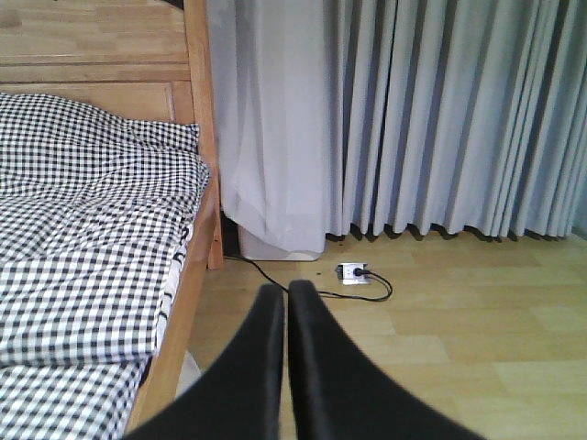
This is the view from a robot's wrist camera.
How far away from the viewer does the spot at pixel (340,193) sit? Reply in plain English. The depth is 1.89 metres.
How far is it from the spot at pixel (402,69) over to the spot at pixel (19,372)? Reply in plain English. 1.51 metres
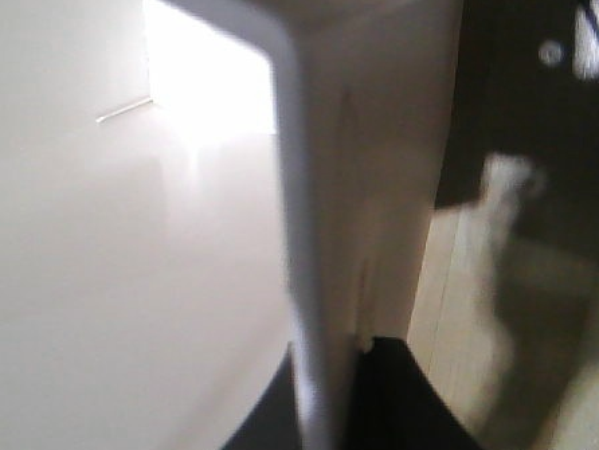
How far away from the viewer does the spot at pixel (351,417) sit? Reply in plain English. The depth is 0.11 metres.
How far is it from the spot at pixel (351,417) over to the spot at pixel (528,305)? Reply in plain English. 0.59 metres
